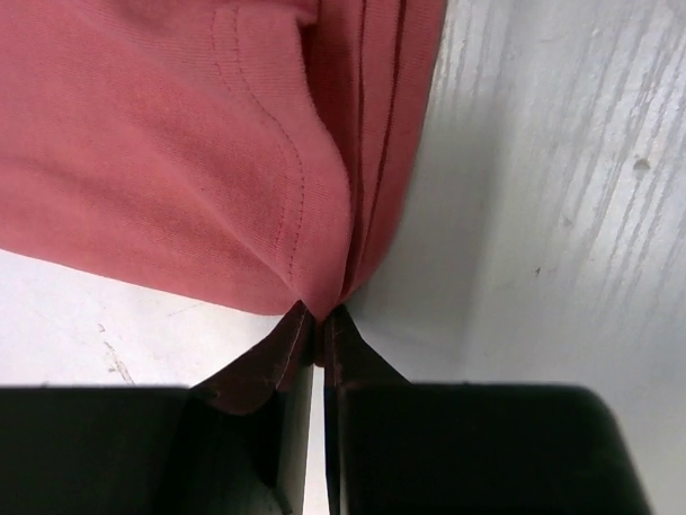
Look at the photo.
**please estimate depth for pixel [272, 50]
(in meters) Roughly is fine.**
0.11

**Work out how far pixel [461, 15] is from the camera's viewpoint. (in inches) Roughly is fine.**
4

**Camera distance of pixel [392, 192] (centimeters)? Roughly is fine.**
12

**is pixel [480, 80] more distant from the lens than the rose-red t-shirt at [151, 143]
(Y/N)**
N

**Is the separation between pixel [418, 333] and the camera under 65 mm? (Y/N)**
N

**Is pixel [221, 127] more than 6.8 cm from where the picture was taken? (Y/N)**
Y

